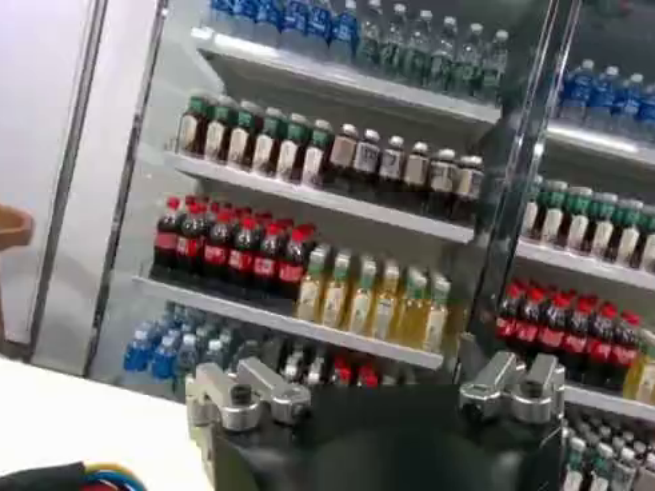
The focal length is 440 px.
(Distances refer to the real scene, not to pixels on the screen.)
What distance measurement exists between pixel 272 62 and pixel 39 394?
1002 millimetres

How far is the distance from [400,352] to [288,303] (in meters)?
0.35

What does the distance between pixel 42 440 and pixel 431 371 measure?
3.610ft

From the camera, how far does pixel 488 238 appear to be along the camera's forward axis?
3.571 feet

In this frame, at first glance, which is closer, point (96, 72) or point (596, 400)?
point (596, 400)

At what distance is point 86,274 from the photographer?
1.91m

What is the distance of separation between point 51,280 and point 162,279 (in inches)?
37.26

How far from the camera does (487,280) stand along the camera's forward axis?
1.08m

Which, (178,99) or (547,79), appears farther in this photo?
(178,99)

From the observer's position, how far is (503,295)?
3.572ft

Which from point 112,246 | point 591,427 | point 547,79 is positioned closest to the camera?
point 547,79

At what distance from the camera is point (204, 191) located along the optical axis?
62.45 inches

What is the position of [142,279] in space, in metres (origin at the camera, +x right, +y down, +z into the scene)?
(-0.510, 0.095, 1.258)

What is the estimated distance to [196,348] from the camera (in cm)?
127.5

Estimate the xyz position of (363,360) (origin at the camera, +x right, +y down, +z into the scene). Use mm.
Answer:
(114, 359, 1365)

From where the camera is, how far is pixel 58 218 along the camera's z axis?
1904mm

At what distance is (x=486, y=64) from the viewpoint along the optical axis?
1.20m

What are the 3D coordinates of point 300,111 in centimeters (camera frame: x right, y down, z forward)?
(-8.8, -45.8, 153.2)

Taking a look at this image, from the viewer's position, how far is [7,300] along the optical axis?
1.96 metres

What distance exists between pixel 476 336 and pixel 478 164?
46.9cm

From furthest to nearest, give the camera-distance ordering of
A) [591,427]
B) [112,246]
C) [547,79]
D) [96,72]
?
[96,72]
[591,427]
[112,246]
[547,79]

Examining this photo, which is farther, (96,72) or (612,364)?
(96,72)

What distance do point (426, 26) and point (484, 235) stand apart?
0.60 m
